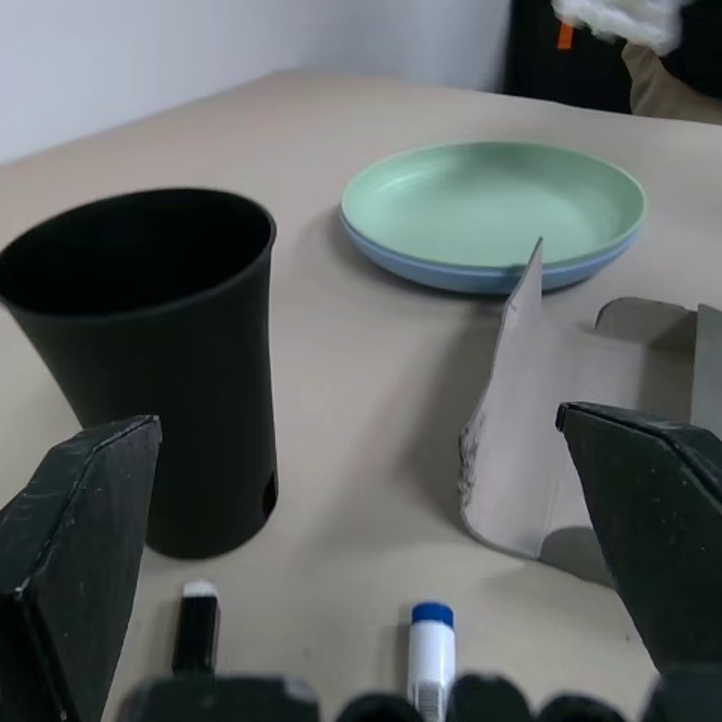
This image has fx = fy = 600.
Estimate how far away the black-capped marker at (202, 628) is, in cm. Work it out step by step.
True size ~ 1.2 cm
Edges: (178, 626), (218, 630)
Apparent size = sqrt((218 - 178)**2 + (630 - 626)**2) = 40 px
Distance from the camera = focal length * true size / apparent size = 600 * 1.2 / 40 = 18.0 cm
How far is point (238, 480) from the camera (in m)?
0.194
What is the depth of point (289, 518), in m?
0.221
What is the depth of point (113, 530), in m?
0.079
